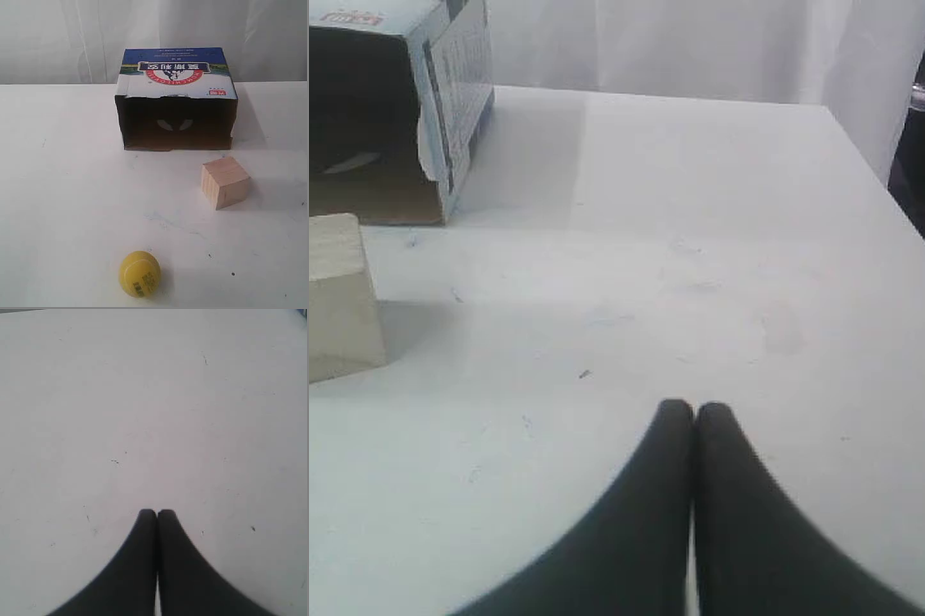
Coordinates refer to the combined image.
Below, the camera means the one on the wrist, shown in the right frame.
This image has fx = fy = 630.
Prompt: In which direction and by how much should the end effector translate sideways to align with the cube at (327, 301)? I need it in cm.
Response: 17.4 cm to the left.

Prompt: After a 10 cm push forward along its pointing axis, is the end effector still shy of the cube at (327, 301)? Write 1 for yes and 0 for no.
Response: 1

